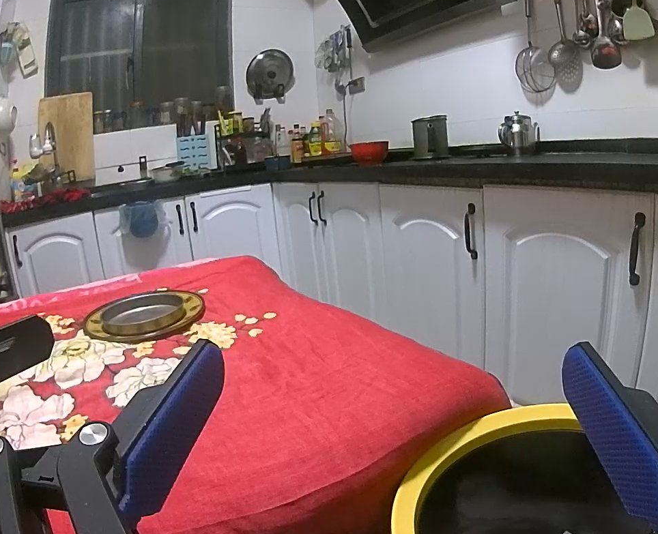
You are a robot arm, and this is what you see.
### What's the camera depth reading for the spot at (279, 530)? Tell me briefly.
Roughly 0.25 metres.

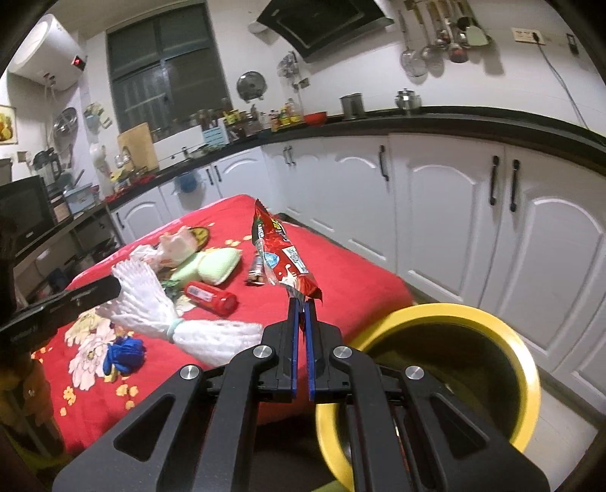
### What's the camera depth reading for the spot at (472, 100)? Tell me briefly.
Roughly 0.68 metres.

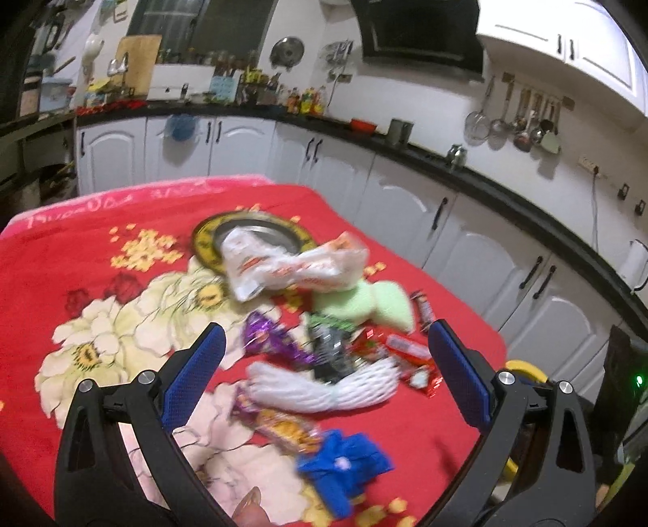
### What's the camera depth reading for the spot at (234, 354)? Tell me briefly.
Roughly 0.22 metres.

